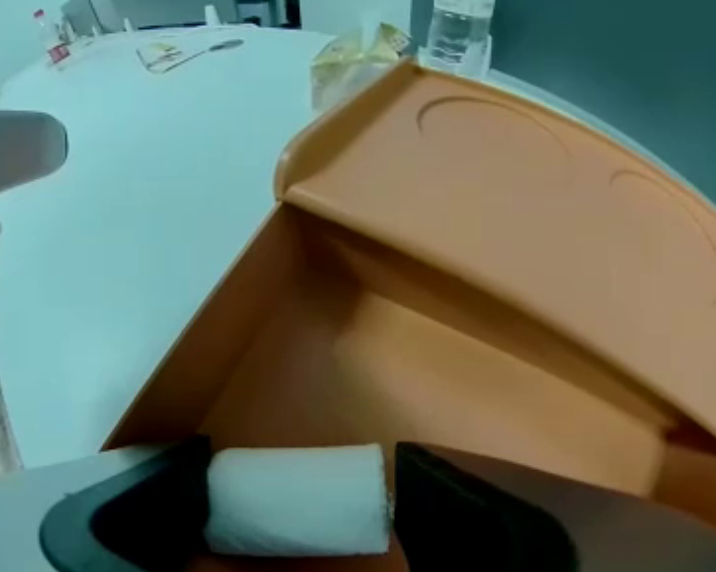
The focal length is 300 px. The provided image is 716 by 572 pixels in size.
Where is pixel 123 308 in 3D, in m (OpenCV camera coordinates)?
(-0.153, 0.014, 0.159)

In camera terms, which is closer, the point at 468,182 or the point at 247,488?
the point at 247,488

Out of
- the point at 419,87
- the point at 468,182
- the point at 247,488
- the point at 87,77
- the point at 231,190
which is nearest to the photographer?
the point at 247,488

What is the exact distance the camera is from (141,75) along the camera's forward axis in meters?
0.40

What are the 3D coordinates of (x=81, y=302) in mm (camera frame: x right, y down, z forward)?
(-194, 11, 157)

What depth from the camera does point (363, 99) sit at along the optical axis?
0.14 m

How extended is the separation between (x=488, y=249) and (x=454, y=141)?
6.6 centimetres

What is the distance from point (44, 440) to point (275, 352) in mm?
159

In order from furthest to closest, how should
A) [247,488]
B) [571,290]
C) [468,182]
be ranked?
[468,182] > [571,290] > [247,488]

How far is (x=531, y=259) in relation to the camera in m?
0.11

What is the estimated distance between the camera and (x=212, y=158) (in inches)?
9.62

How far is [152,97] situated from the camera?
13.24 inches

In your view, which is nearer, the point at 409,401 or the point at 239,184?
the point at 409,401

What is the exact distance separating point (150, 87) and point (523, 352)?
579 mm

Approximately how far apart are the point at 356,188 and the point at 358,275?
0.161 ft

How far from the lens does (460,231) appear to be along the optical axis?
0.365 feet

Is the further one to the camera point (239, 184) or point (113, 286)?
point (239, 184)

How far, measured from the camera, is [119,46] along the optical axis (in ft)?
2.00

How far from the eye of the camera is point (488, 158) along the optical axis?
136mm

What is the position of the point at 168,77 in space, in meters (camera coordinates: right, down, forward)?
(-0.294, -0.354, 0.376)

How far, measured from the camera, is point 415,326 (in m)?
0.16

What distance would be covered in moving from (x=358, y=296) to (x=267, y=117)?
23.9 cm

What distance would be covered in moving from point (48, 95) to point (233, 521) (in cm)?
99.4
